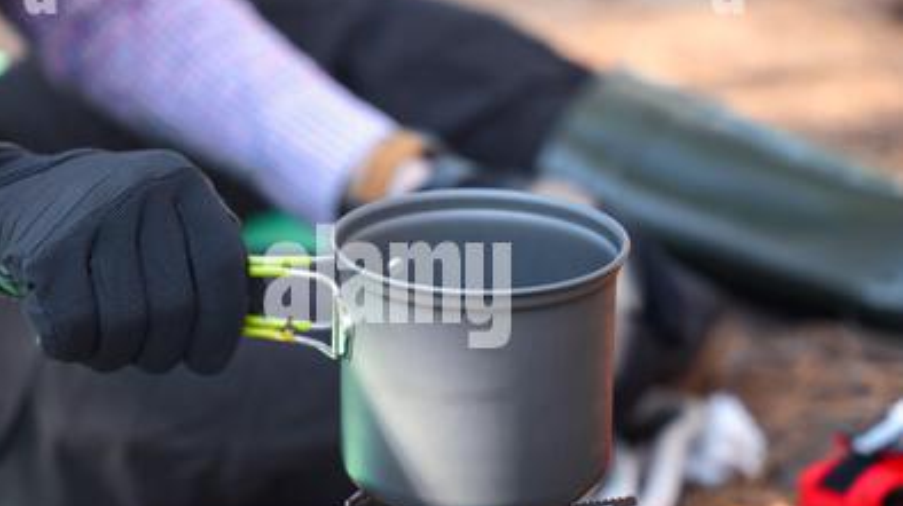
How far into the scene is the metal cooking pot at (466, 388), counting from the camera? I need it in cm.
~94.3 cm
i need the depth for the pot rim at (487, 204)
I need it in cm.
~101.6 cm
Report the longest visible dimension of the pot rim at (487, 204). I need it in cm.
~12.3 cm
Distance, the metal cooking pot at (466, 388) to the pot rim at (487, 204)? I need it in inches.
~4.2 in
